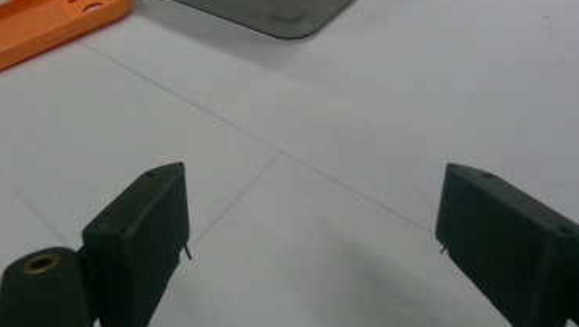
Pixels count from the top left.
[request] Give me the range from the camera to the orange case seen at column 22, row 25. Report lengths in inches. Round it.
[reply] 10 in
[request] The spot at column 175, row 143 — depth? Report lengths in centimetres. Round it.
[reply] 18 cm
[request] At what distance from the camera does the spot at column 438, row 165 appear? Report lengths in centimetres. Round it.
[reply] 16 cm
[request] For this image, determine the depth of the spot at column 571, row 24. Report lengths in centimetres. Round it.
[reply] 21 cm
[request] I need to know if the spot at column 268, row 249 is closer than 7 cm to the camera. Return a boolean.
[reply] false
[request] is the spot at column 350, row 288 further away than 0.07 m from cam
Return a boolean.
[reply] true
